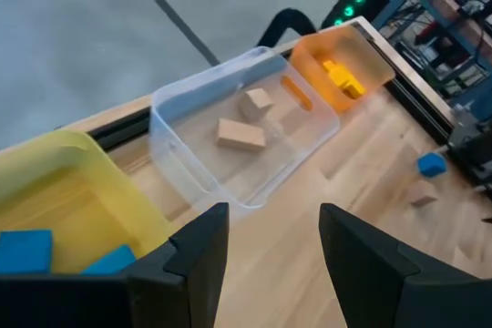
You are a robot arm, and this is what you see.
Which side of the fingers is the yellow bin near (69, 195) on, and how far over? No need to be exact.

left by 17 cm

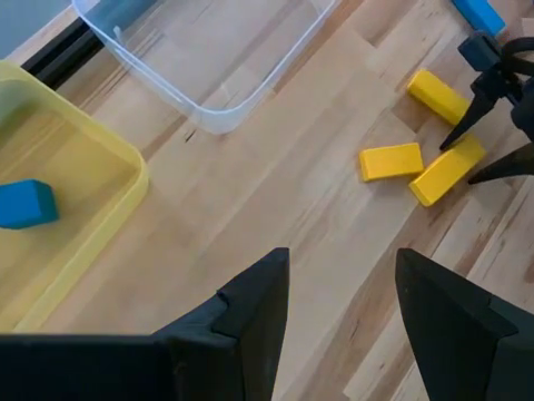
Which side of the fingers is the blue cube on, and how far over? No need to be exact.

left by 22 cm

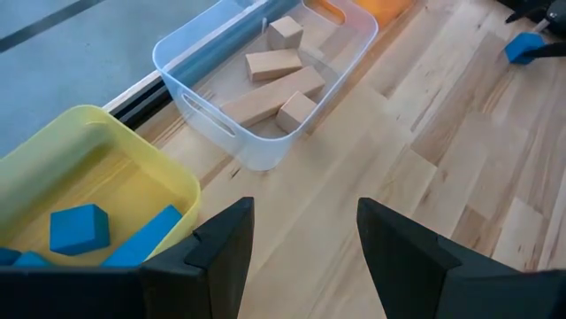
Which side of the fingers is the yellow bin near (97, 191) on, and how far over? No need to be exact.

left by 18 cm

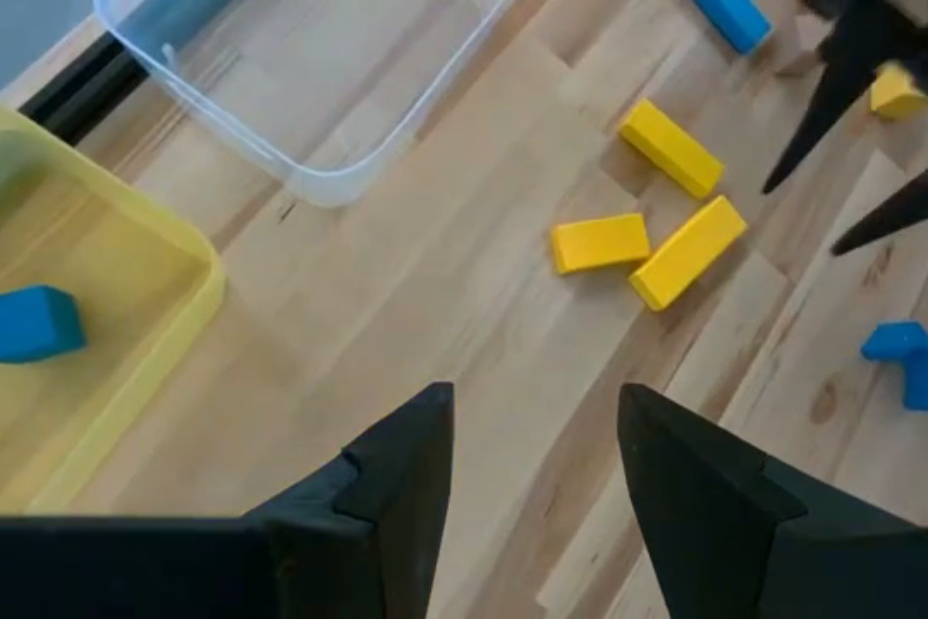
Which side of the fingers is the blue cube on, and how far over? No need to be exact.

left by 23 cm

